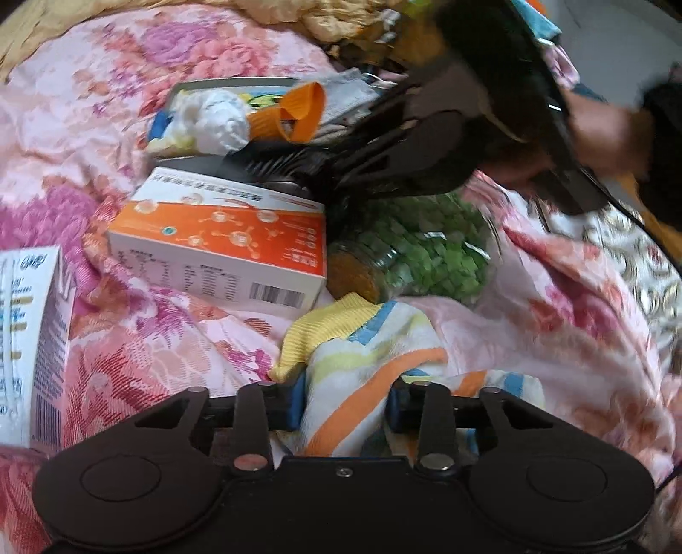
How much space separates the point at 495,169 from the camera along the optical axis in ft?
0.515

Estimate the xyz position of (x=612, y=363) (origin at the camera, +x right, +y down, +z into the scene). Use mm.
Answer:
(246, 64, 211)

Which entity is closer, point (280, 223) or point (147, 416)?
point (147, 416)

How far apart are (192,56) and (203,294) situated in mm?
451

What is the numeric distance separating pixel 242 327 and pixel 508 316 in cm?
20.4

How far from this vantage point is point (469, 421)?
0.285 ft

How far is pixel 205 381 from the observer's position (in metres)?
0.115

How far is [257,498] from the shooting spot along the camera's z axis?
49 mm

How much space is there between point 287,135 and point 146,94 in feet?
0.906

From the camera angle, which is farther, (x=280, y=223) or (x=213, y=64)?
(x=213, y=64)

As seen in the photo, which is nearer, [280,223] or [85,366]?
[85,366]

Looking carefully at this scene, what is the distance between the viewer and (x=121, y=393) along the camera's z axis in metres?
0.103

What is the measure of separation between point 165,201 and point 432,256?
0.579ft

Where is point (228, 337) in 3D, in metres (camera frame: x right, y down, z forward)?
(-0.061, 0.023, 0.158)

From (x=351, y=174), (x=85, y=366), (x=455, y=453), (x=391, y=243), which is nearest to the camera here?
(x=455, y=453)

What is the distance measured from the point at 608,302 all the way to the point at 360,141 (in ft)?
0.970

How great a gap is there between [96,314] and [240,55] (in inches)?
19.23

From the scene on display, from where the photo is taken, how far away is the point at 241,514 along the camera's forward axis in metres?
0.044

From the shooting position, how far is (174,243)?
143mm

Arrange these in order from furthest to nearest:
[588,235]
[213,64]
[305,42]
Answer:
[305,42] → [213,64] → [588,235]

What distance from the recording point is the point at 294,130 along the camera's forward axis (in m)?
0.246

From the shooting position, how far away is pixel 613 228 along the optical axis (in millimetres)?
325

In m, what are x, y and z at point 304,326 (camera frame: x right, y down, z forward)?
(-0.022, 0.017, 0.167)
